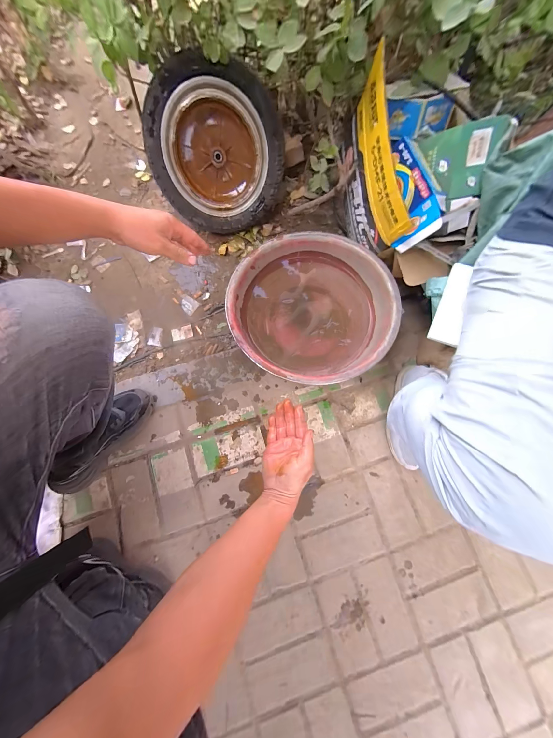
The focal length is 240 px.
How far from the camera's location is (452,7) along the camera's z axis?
34.5 cm

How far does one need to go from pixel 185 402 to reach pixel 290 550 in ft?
1.465

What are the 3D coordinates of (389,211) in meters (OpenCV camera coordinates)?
(0.224, -0.314, 0.479)

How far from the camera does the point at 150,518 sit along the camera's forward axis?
0.580m

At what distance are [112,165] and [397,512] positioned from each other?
1.410 meters

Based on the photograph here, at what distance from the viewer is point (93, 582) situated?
1.430ft

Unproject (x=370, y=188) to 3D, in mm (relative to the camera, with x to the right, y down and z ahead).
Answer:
(204, -392, 524)

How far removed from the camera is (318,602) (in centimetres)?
55.2

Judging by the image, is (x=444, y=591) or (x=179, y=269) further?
(x=179, y=269)

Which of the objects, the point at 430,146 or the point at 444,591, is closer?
the point at 430,146

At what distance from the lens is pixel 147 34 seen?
48.7 centimetres

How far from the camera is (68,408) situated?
292 mm

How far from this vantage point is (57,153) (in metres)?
0.833

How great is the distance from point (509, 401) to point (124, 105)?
57.21 inches

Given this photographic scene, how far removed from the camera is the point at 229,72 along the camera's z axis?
0.535 m

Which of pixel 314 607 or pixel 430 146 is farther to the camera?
pixel 314 607

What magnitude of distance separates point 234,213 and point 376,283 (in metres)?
0.460

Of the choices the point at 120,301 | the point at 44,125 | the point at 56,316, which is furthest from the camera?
the point at 44,125

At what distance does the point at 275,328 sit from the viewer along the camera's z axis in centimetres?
67.1

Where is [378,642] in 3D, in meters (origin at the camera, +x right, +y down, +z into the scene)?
(0.226, 0.606, 0.534)

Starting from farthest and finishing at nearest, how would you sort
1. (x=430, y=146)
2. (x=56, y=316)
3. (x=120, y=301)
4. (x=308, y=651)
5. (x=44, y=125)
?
(x=44, y=125) → (x=120, y=301) → (x=308, y=651) → (x=430, y=146) → (x=56, y=316)

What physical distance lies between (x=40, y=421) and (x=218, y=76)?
78.5cm

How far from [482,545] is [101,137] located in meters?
1.723
